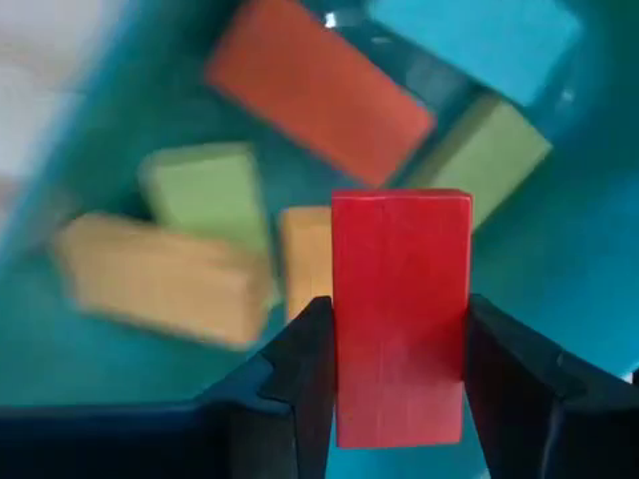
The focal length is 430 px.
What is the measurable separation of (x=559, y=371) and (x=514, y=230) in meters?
0.103

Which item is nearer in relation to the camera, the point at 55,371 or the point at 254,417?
the point at 254,417

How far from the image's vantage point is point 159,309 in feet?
0.491

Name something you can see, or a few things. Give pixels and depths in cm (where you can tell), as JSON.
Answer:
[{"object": "teal bin", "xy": [619, 228]}, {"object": "red block", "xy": [401, 313], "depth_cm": 9.2}]

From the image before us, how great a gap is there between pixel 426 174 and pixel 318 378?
100 mm

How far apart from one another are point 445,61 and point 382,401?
0.354ft

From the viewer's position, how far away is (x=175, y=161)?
0.436 ft

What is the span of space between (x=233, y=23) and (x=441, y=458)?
0.153 metres

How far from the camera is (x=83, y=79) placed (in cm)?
13.4

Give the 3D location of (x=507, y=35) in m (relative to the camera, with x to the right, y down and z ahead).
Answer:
(0.058, -0.063, 0.127)

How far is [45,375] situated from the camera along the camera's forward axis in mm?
185

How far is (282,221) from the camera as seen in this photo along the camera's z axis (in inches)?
6.37

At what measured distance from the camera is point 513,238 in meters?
0.156

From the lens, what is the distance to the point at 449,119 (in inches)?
5.92

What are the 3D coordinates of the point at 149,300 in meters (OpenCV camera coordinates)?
(-0.055, 0.020, 0.147)

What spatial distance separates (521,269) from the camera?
5.87 inches

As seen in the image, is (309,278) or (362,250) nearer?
(362,250)
